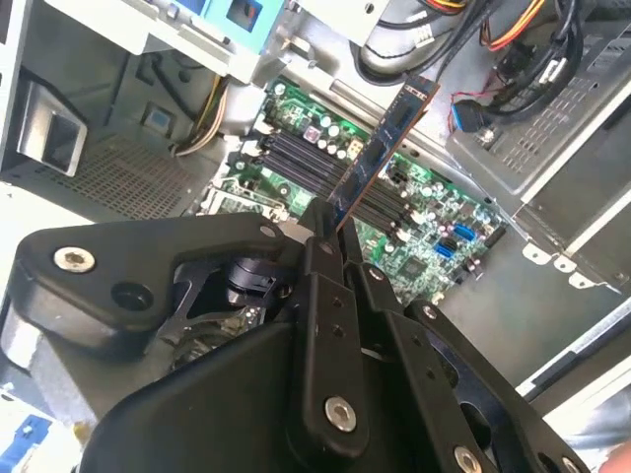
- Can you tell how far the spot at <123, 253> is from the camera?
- 77 mm.
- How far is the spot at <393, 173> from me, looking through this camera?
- 326 mm.
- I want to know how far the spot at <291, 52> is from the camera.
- 295 mm.
